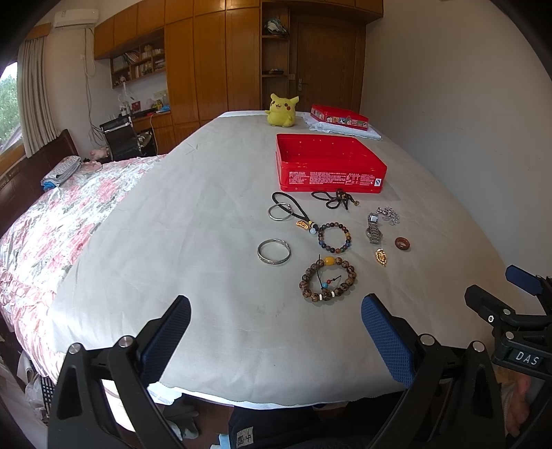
Query: Where along the depth axis is pixel (387, 102), counting from the camera? Roughly is fine. Tell me briefly.
Result: Pixel (387, 102) has a depth from the camera of 168 centimeters.
Query: what is distance between pixel (430, 221) and pixel (181, 122)
Roughly is fine. Tell me briefly.
Result: Measured point to point, pixel (430, 221) and pixel (181, 122) are 267 centimeters apart.
Query: If you measured from the camera, would pixel (120, 202) or pixel (321, 86) be closer? Tell me briefly.
Result: Between pixel (120, 202) and pixel (321, 86), the lens is nearest to pixel (120, 202).
Query: Based on this photo, what's the distance between pixel (321, 86) and pixel (120, 202)? Roughly is fine. Tell me briefly.
Result: A string stretched from pixel (321, 86) to pixel (120, 202) would measure 288 centimeters.
